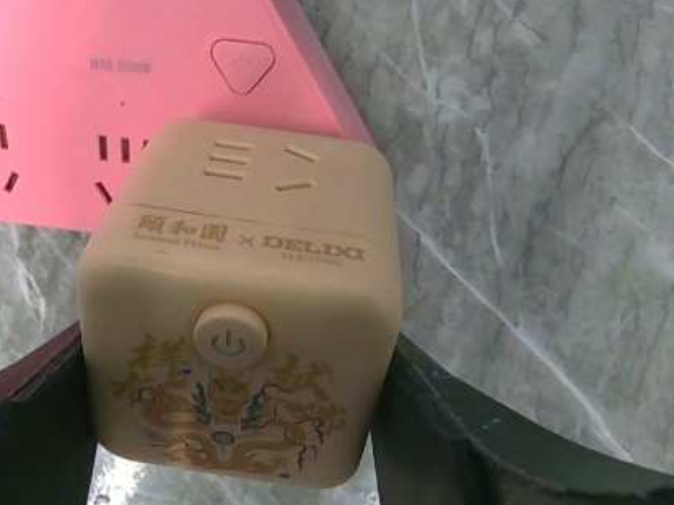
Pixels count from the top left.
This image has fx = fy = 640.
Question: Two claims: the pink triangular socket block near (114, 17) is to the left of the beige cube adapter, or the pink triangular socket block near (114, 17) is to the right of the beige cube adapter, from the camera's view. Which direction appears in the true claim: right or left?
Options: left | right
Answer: left

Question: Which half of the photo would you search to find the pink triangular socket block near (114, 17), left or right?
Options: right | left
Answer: left

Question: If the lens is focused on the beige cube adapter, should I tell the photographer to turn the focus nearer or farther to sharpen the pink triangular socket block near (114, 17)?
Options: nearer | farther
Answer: farther

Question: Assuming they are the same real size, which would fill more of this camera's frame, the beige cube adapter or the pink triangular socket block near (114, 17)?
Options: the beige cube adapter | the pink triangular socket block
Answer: the beige cube adapter

